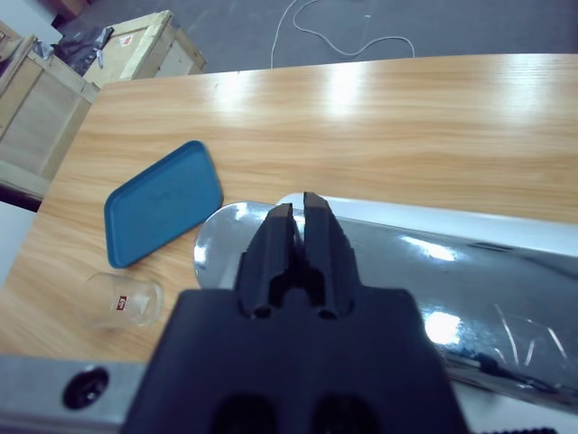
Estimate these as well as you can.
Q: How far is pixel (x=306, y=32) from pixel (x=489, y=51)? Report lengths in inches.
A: 37.9 inches
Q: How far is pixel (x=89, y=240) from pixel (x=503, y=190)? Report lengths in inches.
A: 25.6 inches
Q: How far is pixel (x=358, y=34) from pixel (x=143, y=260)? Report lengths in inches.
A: 62.3 inches
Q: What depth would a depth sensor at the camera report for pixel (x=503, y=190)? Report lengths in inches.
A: 11.6 inches
